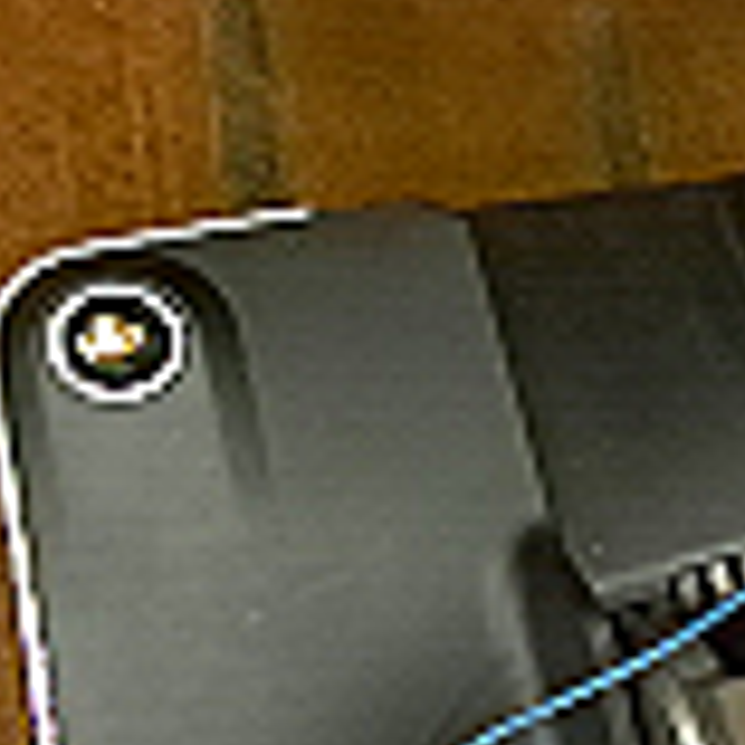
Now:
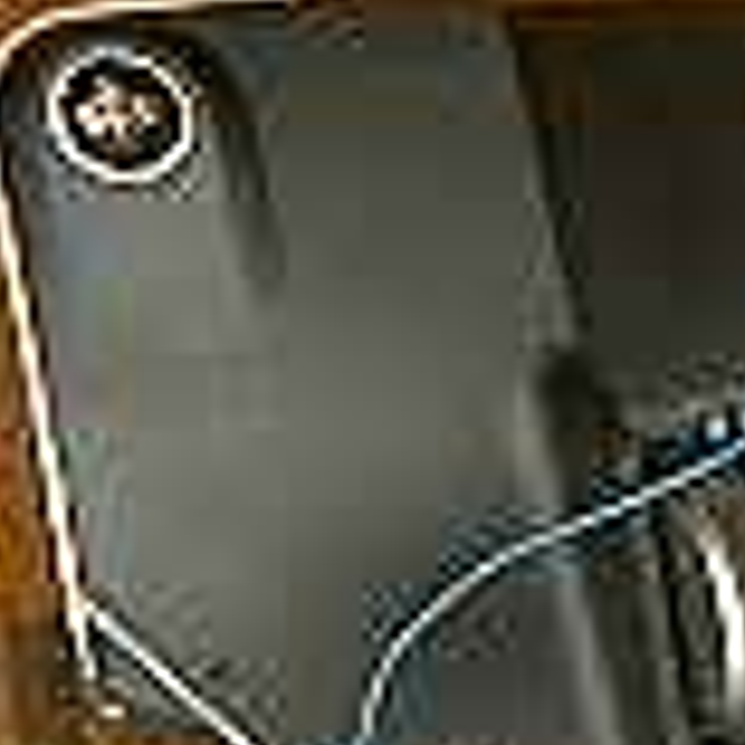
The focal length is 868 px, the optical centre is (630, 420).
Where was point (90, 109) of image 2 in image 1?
[87, 339]
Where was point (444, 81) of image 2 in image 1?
[415, 286]
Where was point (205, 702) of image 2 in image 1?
out of view
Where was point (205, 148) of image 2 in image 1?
[195, 364]
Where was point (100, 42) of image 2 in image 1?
[97, 280]
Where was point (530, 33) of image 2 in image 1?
[491, 232]
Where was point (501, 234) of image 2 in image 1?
[472, 422]
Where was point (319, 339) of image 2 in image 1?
[301, 533]
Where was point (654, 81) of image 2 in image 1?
[610, 266]
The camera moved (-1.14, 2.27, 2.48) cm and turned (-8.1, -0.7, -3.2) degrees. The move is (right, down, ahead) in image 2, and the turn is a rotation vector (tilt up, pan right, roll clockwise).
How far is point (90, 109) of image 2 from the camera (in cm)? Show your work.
Match in image 1: (87, 339)
Lens distortion: small
Corrected for the turn = (87, 339) rotated by (8.1, 0.7, 3.2) degrees = (97, 183)
Parallax in y = 183 - 109 = 74 px
Pixels from centre = 183 - 420 = -237 px
Depth = (focal length · move down - pixels from centre · move ahead) / parallax = (868 · 2.27 - (-237) · 2.48) / 74 = (1970.36 - (-587.76)) / 74 = 2558.12 / 74 = 34.6 cm
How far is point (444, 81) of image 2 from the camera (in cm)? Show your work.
Match in image 1: (415, 286)
Lens distortion: small
Corrected for the turn = (415, 286) rotated by (8.1, 0.7, 3.2) degrees = (431, 145)
Parallax in y = 145 - 81 = 64 px
Pixels from centre = 145 - 420 = -275 px
Depth = (focal length · move down - pixels from centre · move ahead) / parallax = (868 · 2.27 - (-275) · 2.48) / 64 = (1970.36 - (-682)) / 64 = 2652.36 / 64 = 41.4 cm
